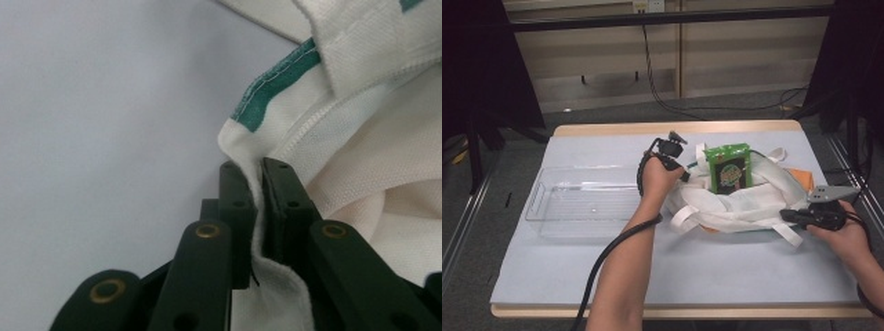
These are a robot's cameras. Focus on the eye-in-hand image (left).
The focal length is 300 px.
Measured from the camera, the farther of pixel (x=203, y=135) and the white fabric at pixel (x=401, y=138) is pixel (x=203, y=135).
The distance between the lens and pixel (x=133, y=203) is five inches.
From the lens, pixel (x=438, y=146) is about four inches away.
